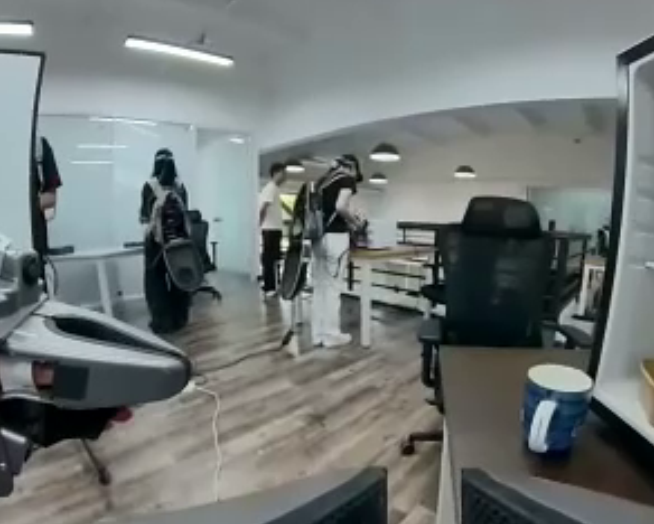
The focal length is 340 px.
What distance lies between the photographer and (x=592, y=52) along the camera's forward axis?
198.2cm

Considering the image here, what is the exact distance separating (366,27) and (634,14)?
2.64 m

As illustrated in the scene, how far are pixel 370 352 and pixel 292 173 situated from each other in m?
2.82

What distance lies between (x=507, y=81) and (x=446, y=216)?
86.06 inches

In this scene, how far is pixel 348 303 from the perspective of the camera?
3695 millimetres

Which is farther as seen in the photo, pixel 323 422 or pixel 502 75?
pixel 502 75

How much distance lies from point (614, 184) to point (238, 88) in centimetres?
513.9

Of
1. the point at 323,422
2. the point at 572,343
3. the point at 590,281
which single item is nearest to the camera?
the point at 572,343

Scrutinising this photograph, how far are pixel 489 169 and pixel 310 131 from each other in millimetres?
2328

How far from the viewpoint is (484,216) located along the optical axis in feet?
4.25

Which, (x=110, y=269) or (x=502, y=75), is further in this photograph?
(x=110, y=269)

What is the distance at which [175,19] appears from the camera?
346.8 cm

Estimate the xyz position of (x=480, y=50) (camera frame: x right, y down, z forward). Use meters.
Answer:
(1.285, -1.987, 2.639)

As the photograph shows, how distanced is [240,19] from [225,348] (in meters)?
3.62

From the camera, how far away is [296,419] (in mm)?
1682

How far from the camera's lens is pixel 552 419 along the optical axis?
0.894 feet

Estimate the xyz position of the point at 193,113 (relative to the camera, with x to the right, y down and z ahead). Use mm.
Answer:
(-1807, -1946, 4415)

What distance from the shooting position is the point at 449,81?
9.496 feet

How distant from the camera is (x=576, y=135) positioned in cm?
326.1

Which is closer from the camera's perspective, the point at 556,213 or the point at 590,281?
the point at 590,281

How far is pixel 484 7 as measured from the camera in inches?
99.29

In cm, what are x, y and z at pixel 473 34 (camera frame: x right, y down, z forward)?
(122.6, -215.4, 264.8)

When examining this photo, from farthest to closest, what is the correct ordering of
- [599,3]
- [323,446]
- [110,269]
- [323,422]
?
1. [110,269]
2. [599,3]
3. [323,422]
4. [323,446]
